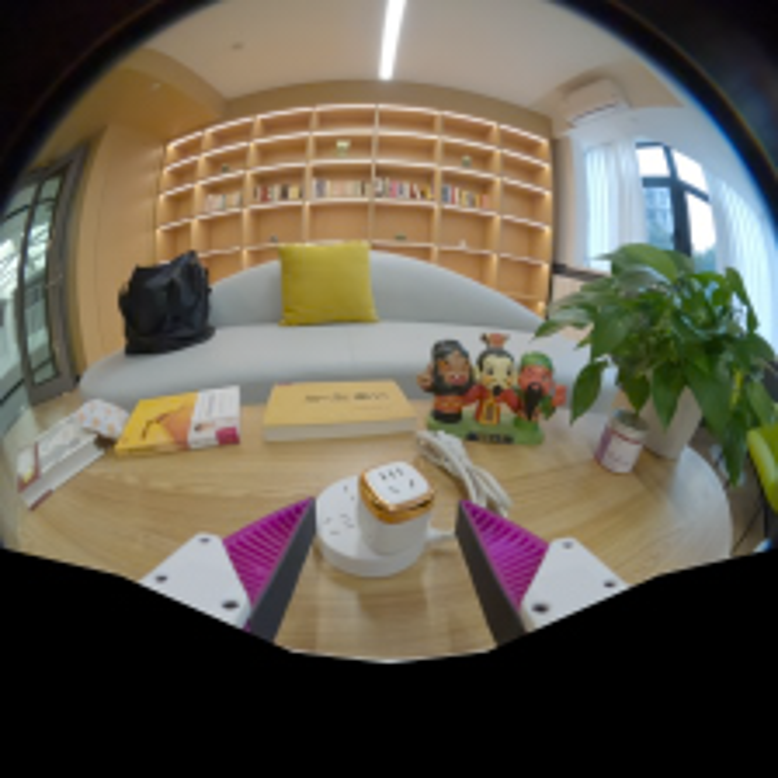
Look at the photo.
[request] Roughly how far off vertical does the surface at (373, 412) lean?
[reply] About 87 degrees.
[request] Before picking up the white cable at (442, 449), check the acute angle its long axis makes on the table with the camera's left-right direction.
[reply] About 62 degrees.
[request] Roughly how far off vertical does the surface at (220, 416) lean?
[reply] About 88 degrees.
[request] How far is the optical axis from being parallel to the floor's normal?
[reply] About 65 degrees.
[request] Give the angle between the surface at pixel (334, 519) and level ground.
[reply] About 2 degrees.
